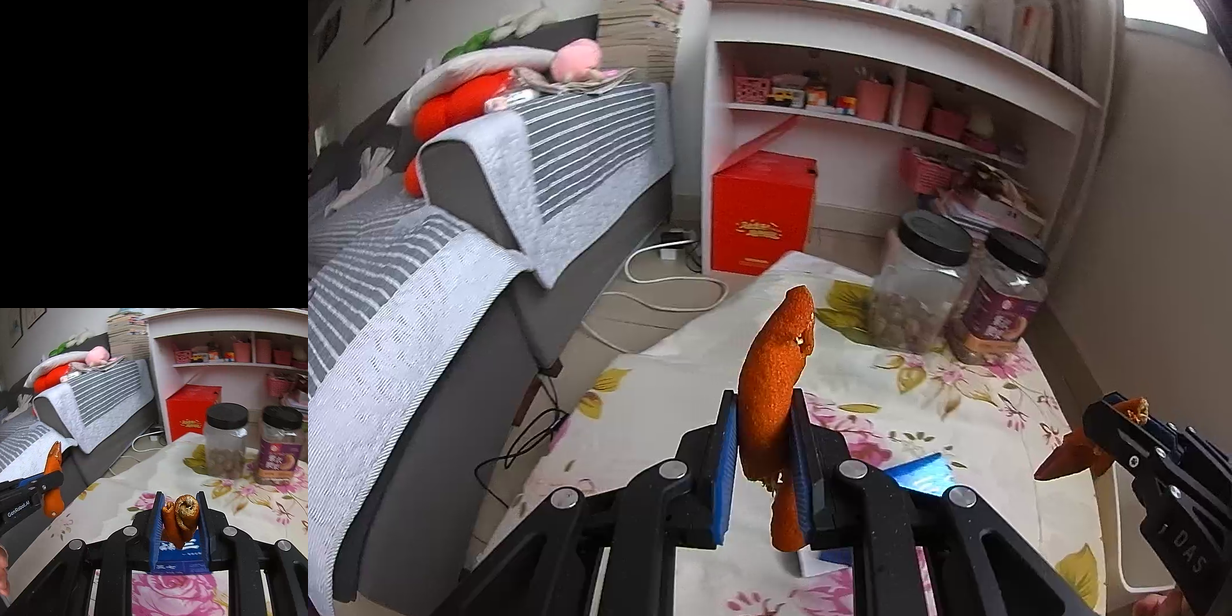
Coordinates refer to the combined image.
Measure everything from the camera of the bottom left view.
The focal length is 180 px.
The purple-labelled jar at pixel (281, 445) has a depth from the camera of 28.8 cm.
How much farther point (169, 474) is than the blue carton at pixel (181, 556) from the camera: 22.8 cm.
Comparing point (142, 387) with point (169, 337), the object at greater depth is point (142, 387).
Point (252, 363) sits 77.5 cm from the camera.
Along the camera's viewing axis, point (152, 448) is 110.6 cm out.
